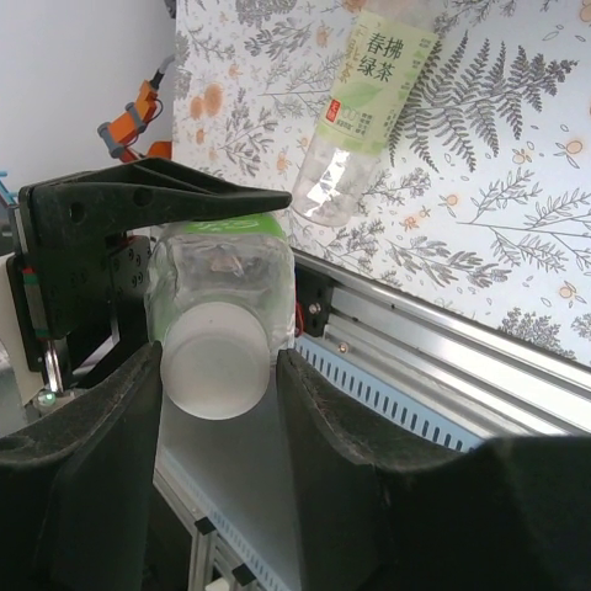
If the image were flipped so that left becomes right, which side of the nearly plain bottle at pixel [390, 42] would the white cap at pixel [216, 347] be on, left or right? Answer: Right
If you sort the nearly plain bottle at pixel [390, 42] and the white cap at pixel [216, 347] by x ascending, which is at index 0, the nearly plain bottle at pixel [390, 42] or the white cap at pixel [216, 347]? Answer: The white cap
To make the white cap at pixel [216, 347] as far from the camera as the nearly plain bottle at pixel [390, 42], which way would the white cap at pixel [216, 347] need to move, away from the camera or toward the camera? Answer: Away from the camera
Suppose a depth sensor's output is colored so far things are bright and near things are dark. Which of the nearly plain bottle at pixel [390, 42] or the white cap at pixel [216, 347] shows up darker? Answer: The white cap
